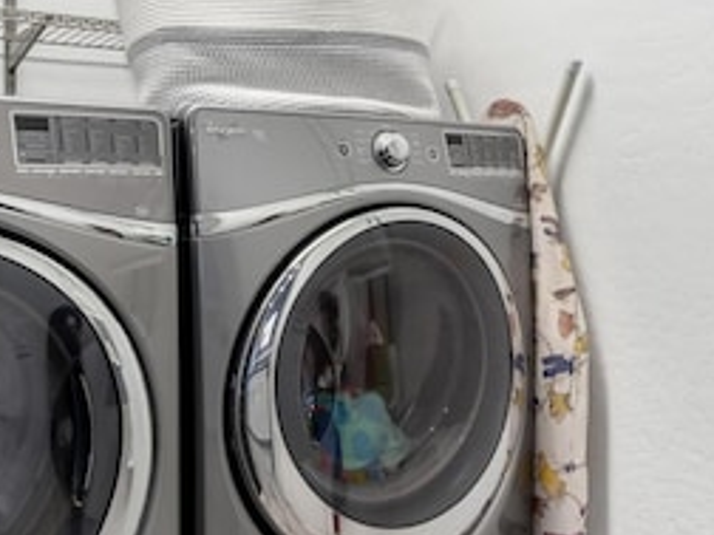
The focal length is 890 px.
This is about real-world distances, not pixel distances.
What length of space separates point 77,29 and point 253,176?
951 mm

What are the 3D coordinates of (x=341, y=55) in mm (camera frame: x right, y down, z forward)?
(-25, -350, 1431)

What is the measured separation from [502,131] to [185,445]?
28.4 inches

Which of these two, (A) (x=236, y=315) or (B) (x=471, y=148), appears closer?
(A) (x=236, y=315)

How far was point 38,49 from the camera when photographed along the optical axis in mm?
1943

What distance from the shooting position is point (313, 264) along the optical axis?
1250 mm

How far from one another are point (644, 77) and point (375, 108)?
430 mm

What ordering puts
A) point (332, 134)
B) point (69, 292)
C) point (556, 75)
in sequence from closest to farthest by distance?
point (69, 292) → point (332, 134) → point (556, 75)

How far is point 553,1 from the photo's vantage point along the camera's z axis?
5.04 feet

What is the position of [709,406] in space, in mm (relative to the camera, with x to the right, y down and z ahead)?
(522, 202, 1317)

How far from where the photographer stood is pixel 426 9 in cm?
188

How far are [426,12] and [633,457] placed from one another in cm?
100

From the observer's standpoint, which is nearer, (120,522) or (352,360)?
(120,522)

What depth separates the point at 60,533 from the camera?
111cm

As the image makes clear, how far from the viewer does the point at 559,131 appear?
4.92 ft

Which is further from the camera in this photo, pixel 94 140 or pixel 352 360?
pixel 352 360

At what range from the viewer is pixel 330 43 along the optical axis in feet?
4.66

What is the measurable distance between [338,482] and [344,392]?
128 millimetres

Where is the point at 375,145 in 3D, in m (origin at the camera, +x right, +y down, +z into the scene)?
(0.03, -0.19, 1.33)

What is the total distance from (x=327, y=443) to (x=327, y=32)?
641 millimetres

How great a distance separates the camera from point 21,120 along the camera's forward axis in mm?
1079

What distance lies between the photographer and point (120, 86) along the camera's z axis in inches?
80.3

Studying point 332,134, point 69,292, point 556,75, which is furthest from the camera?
point 556,75
